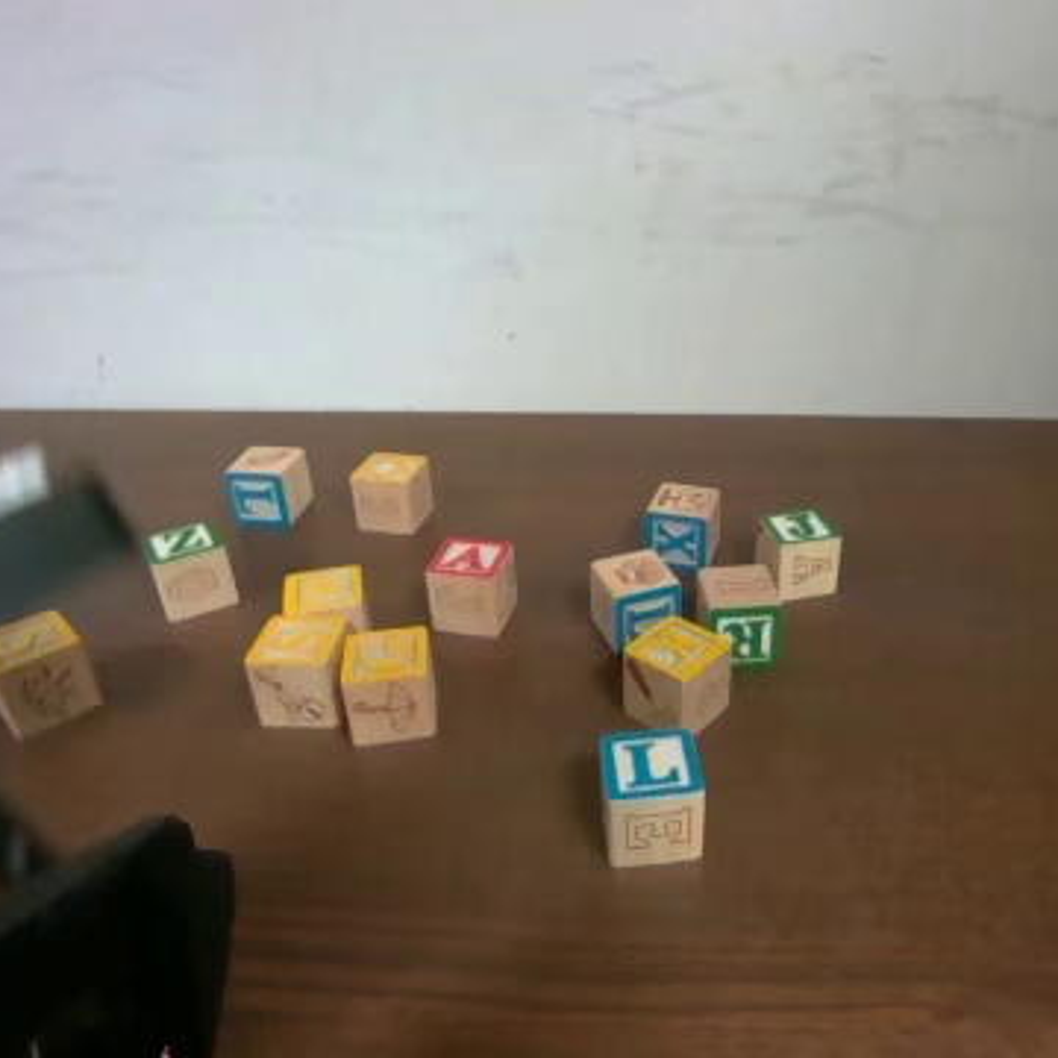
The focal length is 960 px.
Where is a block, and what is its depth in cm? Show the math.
Location: (653, 762)
Edges: (650, 733), (658, 862)
Size in pixels = √((658 - 650)² + (862 - 733)²) = 129 px
Real size ≈ 4.1 cm
Depth = focal length × real size / size in pixels = 960 × 4.1 / 129 = 30.5 cm
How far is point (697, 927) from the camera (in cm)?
28.7
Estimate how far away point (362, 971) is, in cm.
27.3
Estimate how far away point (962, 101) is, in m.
0.541
